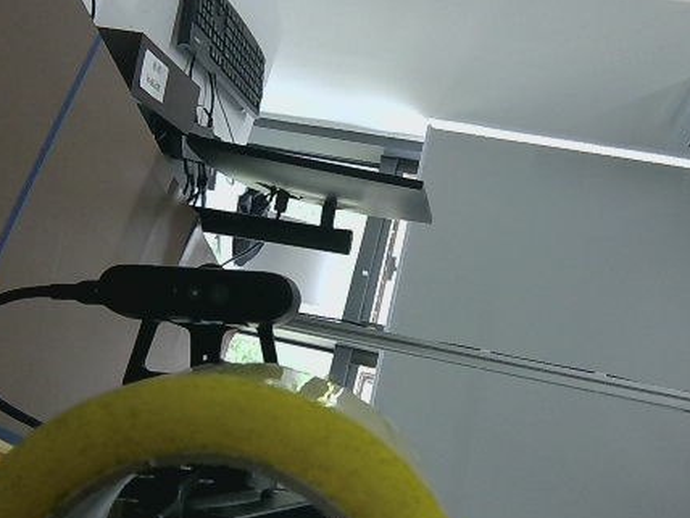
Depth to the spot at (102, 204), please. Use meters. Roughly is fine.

0.85 m

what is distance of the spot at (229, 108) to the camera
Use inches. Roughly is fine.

59 in

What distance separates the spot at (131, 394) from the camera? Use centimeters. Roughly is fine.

16 cm

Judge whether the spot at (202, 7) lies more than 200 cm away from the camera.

no

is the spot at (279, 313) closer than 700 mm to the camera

yes

